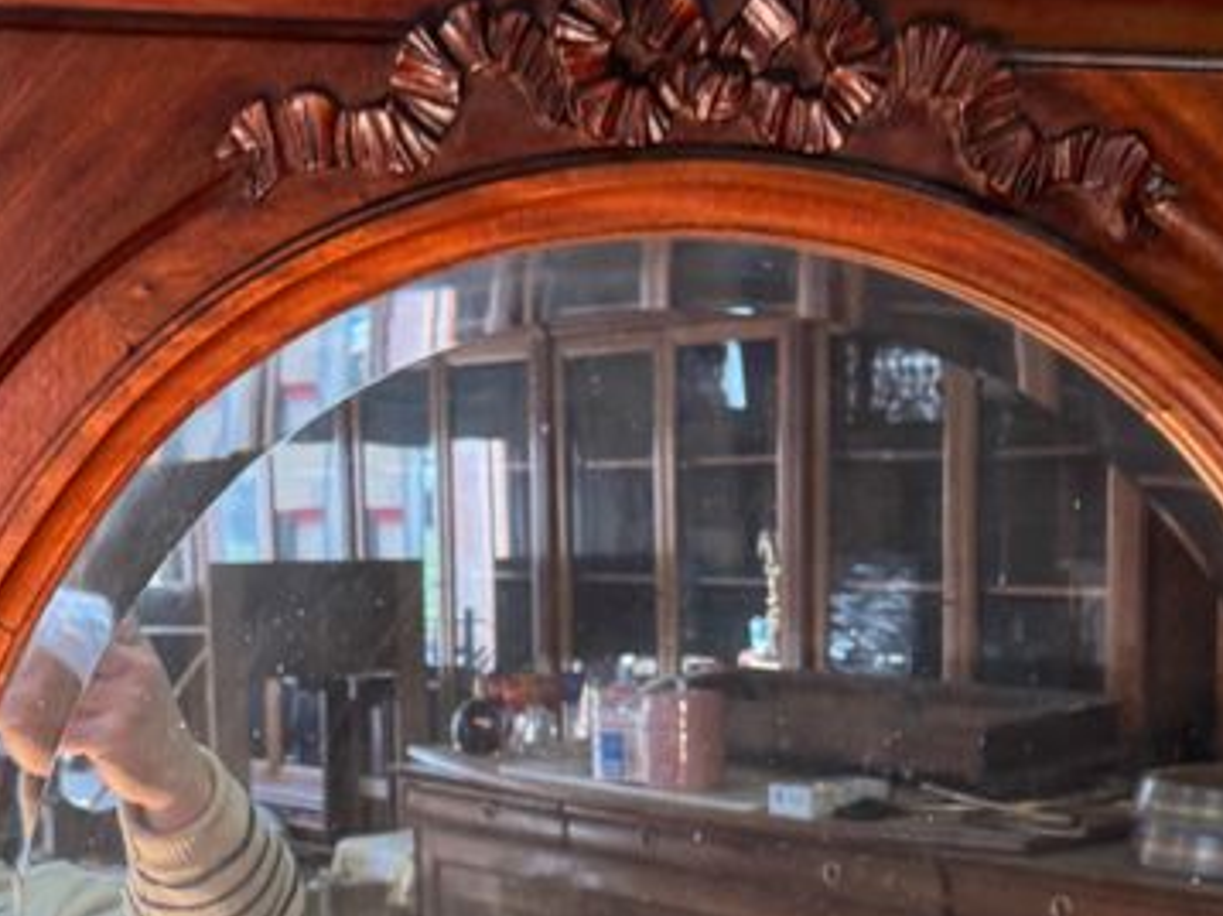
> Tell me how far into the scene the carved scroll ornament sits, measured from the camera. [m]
The z-distance from the camera to the carved scroll ornament is 1.044 m.
